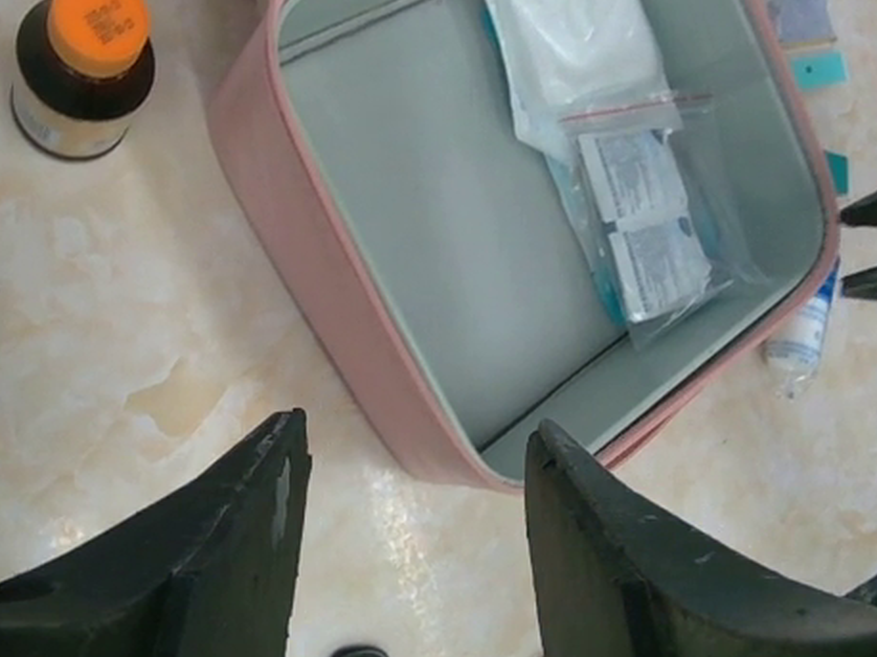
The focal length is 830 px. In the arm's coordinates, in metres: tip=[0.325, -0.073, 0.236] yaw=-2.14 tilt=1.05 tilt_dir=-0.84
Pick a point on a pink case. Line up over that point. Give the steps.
Pink case: at (257, 136)
Going straight down, the gripper lands at: (186, 437)
Offset right in the picture: about 0.014 m
Offset up in the picture: about 0.116 m
Picture right, in the arm's axes = (cos(yaw), sin(yaw)) = (cos(-2.14), sin(-2.14)) = (-0.539, -0.842)
Picture up, in the arm's axes = (-sin(yaw), cos(yaw)) = (0.842, -0.539)
Move = offset right * picture right + offset up * picture up = 0.014 * (-0.539, -0.842) + 0.116 * (0.842, -0.539) = (0.090, -0.074) m
Target = tip + move = (0.325, -0.073) + (0.090, -0.074) = (0.415, -0.147) m
Length of the move = sqrt(0.090^2 + (-0.074)^2) = 0.117 m
Lined up before the move (within 0.02 m)? 0.117 >= 0.02, so no
